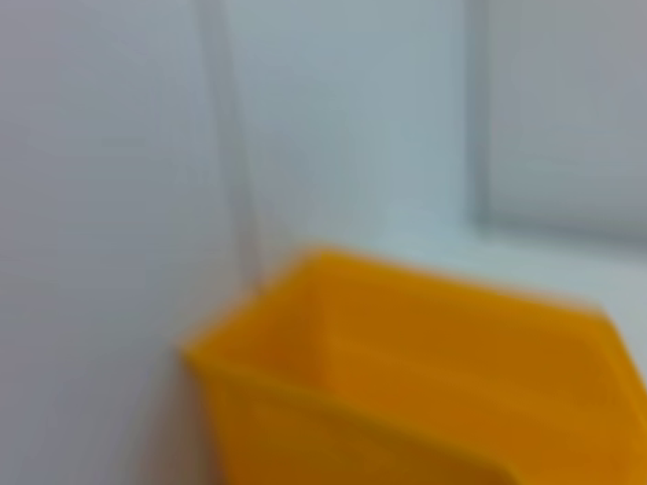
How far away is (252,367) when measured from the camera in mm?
478

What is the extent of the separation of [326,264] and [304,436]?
0.453 ft

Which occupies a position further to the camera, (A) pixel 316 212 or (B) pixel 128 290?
(A) pixel 316 212

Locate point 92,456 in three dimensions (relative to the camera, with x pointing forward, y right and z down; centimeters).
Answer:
(39.3, -10.9, 10.2)

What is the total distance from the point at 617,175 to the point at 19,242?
0.597 meters

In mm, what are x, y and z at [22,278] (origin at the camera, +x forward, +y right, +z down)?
(337, -121, 14)

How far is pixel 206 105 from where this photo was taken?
0.425 m

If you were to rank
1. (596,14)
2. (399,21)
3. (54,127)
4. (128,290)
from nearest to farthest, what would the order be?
1. (54,127)
2. (128,290)
3. (399,21)
4. (596,14)

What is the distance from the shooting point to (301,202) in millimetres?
530

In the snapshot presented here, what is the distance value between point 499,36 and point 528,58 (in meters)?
0.033

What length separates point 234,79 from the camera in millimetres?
443

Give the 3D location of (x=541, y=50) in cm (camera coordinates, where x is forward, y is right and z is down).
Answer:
(75.6, 19.3, -17.0)

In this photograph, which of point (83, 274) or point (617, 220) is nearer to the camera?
point (83, 274)

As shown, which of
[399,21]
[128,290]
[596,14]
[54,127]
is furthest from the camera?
[596,14]

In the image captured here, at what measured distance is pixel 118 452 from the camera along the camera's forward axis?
0.408 m

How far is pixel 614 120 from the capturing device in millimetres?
759

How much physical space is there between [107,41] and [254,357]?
0.202 m

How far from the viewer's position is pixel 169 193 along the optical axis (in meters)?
0.410

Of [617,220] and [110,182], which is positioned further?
[617,220]

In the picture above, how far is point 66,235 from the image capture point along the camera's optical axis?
354 mm

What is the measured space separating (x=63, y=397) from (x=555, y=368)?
0.849ft

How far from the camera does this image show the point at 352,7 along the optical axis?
54.8 centimetres

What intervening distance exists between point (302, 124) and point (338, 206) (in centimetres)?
8.3
